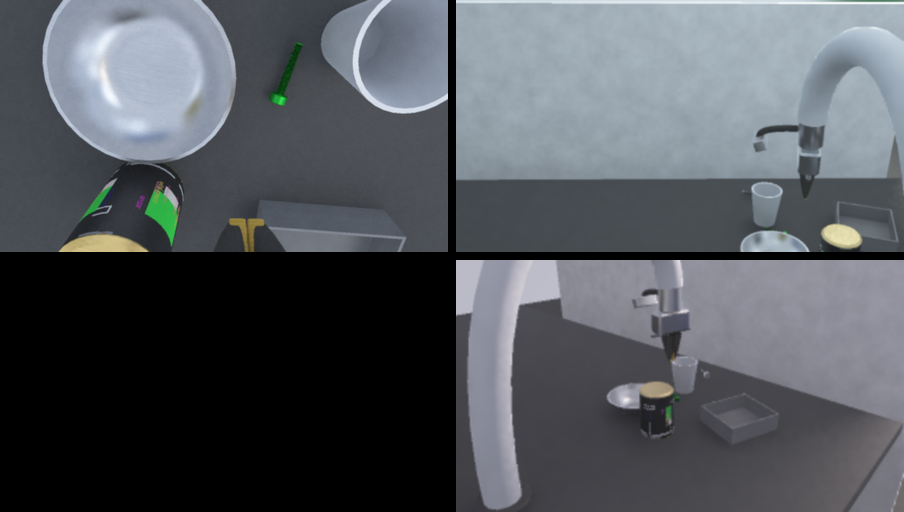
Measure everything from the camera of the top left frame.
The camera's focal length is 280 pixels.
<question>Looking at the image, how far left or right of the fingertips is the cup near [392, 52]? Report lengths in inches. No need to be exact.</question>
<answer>5 in to the right.</answer>
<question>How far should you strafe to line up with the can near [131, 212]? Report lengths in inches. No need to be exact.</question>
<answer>I'd say 3 in to the left.</answer>
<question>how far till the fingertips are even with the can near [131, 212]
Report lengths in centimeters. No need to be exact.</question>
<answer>Roughly 5 cm.</answer>
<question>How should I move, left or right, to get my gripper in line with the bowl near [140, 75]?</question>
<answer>Left.</answer>
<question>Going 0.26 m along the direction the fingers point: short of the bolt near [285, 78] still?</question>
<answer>no</answer>
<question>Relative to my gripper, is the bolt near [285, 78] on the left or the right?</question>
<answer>Pretty sure it's right.</answer>
